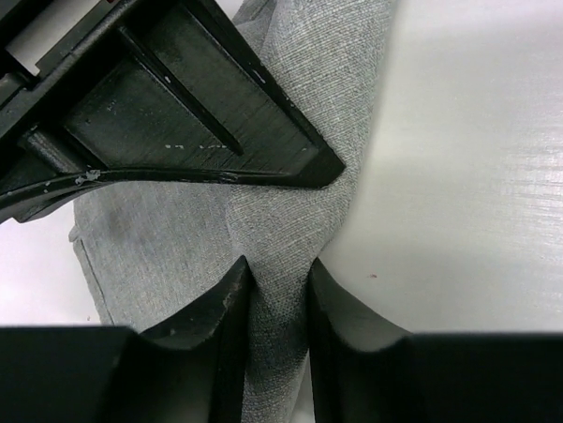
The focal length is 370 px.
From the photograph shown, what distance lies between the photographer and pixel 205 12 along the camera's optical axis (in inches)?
4.14

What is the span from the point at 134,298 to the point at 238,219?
0.114m

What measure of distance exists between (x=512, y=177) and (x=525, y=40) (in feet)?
0.148

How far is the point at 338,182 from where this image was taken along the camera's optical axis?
13.4 cm

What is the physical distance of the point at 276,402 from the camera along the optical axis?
13.5 centimetres

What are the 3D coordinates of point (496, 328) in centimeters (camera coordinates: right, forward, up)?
(6.9, 11.6, -3.7)

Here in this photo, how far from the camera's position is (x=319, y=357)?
0.301 ft

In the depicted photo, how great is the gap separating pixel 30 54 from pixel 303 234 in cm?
9.6

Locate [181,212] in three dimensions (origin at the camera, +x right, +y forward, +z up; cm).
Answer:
(-5.4, 19.7, -0.1)

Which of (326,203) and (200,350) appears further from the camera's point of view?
(326,203)

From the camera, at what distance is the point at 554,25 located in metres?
0.116

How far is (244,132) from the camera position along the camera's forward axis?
0.115m

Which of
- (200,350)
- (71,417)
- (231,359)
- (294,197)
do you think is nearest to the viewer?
(71,417)

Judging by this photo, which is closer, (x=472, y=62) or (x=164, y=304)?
(x=472, y=62)

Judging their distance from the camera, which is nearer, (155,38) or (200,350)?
(200,350)

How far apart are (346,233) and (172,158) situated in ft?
0.238

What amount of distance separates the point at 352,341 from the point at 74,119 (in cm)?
9.7

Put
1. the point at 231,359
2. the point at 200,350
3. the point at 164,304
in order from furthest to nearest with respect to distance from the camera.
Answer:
1. the point at 164,304
2. the point at 231,359
3. the point at 200,350

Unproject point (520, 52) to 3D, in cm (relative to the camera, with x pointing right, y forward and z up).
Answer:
(7.8, 12.0, 5.2)

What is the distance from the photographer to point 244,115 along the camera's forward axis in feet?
0.375

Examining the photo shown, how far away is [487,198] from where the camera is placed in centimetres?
12.1

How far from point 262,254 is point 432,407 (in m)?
0.102

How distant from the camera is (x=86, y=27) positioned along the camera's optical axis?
3.71 inches
